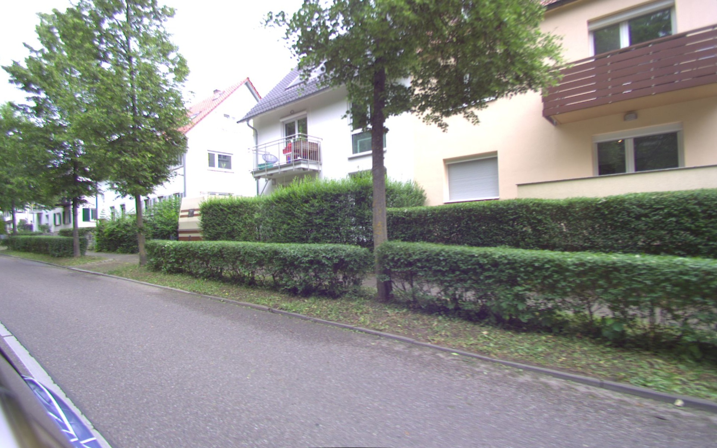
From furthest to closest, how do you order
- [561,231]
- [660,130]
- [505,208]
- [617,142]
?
[617,142], [660,130], [505,208], [561,231]

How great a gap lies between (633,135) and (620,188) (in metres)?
2.61

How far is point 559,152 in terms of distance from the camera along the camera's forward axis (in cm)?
989

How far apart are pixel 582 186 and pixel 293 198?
8.11m

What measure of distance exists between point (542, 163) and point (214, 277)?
923cm

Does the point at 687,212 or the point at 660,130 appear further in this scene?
the point at 660,130

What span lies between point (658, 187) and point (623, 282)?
4.43 metres

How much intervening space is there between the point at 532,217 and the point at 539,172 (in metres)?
3.22

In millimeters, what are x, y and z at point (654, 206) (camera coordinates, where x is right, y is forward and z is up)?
(5075, 6280, 266)

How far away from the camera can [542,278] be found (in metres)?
4.30

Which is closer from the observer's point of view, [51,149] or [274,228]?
[274,228]

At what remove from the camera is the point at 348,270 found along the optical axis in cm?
673

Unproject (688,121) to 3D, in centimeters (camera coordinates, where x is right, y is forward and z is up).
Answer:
(744, 828, 218)

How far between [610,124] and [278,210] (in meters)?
9.81

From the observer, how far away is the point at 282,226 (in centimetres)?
1267

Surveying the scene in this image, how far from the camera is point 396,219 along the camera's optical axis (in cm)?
977

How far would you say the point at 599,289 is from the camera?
4082mm

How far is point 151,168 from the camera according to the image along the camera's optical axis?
1232 centimetres

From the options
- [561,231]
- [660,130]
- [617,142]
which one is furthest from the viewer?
[617,142]

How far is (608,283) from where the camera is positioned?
4.00 m

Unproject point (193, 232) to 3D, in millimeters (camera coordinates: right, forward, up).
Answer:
(-7577, 17728, -424)

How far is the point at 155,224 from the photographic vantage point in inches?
748

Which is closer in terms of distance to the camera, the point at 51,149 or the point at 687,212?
the point at 687,212
